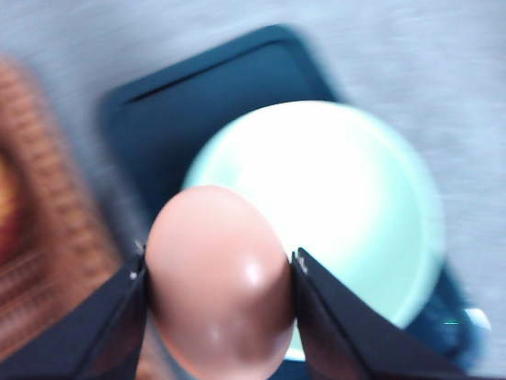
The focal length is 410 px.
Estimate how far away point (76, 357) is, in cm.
7.4
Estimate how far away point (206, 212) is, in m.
0.11
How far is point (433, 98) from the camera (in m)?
0.33
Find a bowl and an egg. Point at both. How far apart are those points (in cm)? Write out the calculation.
Bowl: pixel (349, 210), depth ≈ 26.9 cm
Egg: pixel (221, 281), depth ≈ 10.5 cm
Difference in the image plane ≈ 8.2 cm
Depth difference = 26.9 - 10.5 = 16.4 cm
Straight-line distance = √(difference in the image plane² + depth difference²) = √(8.2² + 16.4²) = 18.3 cm
